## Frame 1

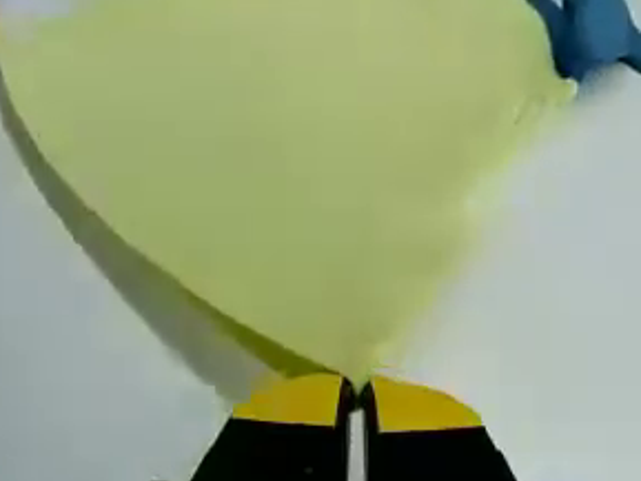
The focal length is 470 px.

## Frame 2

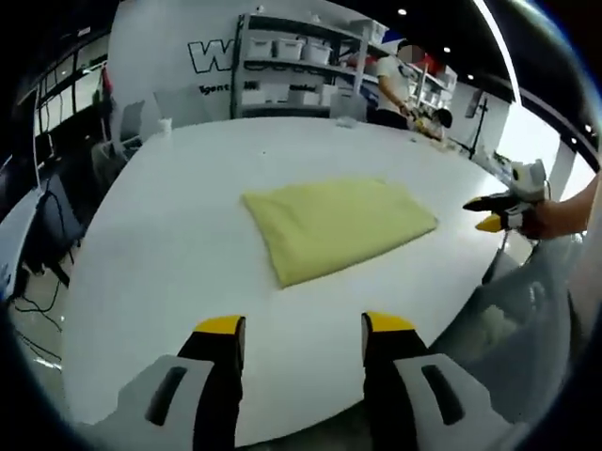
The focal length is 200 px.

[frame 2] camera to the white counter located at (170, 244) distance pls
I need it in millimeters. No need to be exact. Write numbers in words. two hundred fifty-six millimetres
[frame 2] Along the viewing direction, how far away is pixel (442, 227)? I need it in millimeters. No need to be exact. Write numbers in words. three hundred seventy-three millimetres
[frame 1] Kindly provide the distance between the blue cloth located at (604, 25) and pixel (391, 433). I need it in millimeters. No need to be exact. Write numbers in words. three hundred twenty-five millimetres
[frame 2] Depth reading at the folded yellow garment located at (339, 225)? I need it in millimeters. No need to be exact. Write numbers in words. three hundred twenty-nine millimetres
